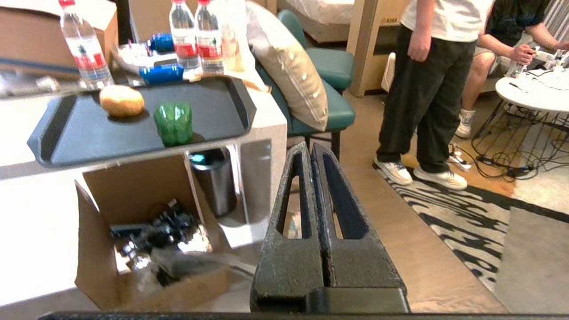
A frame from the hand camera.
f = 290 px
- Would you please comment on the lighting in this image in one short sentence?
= The scene is brightly lit, with some pale areas at the left looking washed out.
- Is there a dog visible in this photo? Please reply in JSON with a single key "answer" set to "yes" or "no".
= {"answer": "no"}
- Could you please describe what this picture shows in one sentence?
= A black gripper points into a room where a white table holds a dark tray with a tan, rounded item and a green object, with bottles behind it, an open cardboard box below, and people in the background.
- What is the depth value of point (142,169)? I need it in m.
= 1.23
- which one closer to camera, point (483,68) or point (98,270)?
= point (98,270)
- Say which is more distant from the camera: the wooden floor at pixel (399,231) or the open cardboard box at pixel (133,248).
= wooden floor
